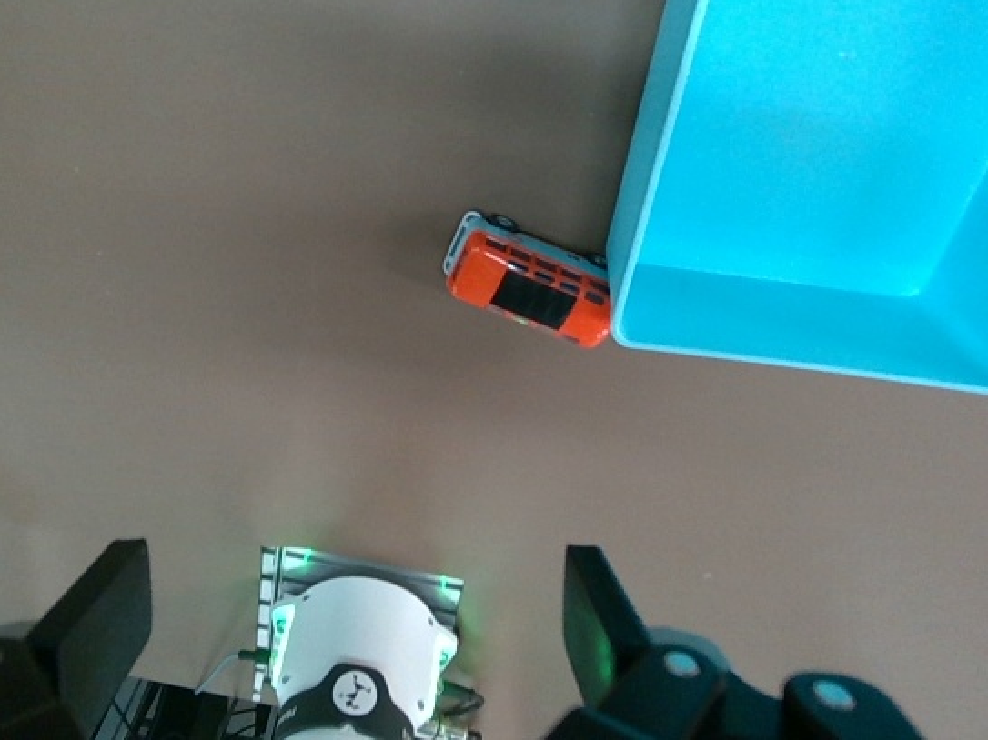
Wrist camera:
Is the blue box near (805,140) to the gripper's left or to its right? Right.
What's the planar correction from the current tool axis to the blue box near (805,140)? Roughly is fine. Shift 26cm right and 13cm up.
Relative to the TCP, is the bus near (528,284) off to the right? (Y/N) Y.
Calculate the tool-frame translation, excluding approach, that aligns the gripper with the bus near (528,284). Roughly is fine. Move the gripper 9cm right and 4cm up.
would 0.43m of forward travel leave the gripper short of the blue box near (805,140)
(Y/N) N.
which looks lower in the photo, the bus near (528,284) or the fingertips The fingertips are lower in the photo.
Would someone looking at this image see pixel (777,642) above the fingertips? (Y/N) N.
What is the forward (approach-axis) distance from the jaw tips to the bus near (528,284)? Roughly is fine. Around 29cm forward.
